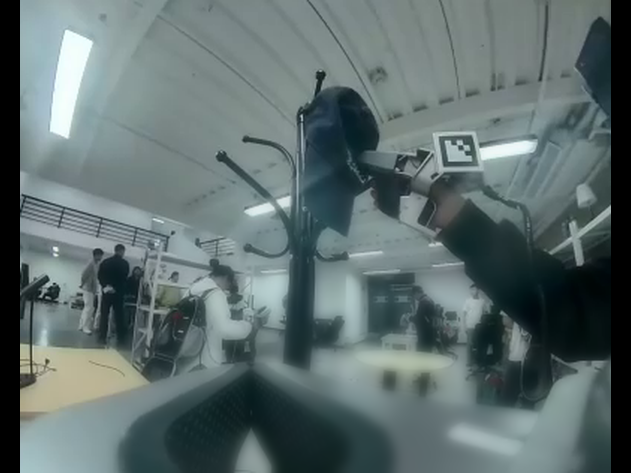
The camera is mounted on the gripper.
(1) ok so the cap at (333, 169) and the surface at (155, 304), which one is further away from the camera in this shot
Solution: surface at (155, 304)
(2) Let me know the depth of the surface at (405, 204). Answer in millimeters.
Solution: 353
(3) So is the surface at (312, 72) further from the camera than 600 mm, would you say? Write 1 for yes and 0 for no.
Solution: 1
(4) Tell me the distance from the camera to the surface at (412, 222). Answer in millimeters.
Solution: 341
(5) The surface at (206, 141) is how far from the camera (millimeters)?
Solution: 2100
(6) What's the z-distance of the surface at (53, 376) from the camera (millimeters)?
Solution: 467
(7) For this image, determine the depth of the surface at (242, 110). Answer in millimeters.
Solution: 1797
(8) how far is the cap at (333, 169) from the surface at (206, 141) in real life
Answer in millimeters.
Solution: 2290
